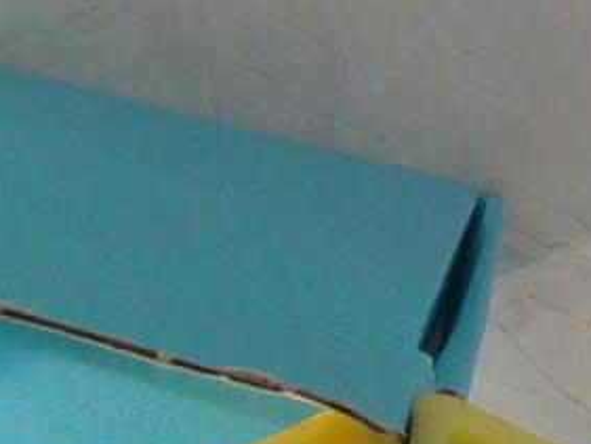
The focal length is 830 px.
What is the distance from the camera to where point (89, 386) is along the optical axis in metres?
0.114

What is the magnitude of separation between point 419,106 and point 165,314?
12.7 cm

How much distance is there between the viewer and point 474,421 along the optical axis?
3.30 inches

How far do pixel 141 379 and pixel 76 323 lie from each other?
11 millimetres

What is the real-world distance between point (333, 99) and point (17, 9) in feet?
0.334

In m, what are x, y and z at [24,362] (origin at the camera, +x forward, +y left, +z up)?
(0.117, 0.036, -0.018)

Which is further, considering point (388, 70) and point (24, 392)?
point (388, 70)

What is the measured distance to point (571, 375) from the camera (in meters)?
0.229

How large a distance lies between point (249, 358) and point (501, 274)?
5.38 inches

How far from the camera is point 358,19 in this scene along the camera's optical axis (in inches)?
8.92

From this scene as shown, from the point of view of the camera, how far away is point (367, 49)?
228mm

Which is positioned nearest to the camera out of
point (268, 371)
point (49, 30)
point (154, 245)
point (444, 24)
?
point (268, 371)

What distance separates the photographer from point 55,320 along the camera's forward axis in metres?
0.113

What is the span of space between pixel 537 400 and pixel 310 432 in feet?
0.546

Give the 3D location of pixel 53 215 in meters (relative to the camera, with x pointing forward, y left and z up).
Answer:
(0.151, 0.042, 0.001)

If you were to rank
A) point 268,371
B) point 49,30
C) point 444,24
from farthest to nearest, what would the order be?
point 49,30 > point 444,24 > point 268,371

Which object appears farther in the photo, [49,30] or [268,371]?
[49,30]

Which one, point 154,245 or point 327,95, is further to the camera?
point 327,95

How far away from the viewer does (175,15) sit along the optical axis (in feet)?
0.794

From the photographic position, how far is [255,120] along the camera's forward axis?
24.1 centimetres

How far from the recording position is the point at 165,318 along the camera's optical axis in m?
0.118

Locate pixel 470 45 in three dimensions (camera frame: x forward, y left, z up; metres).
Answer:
(0.219, -0.048, 0.048)
